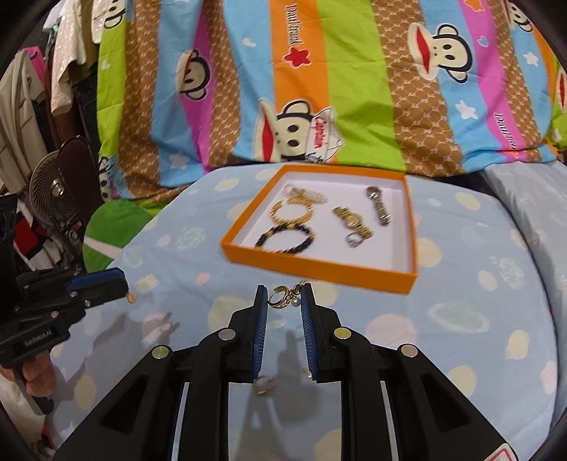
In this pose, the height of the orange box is 2.9 cm.
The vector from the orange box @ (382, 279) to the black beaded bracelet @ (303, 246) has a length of 10.2 cm.
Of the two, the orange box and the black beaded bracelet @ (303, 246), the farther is the black beaded bracelet.
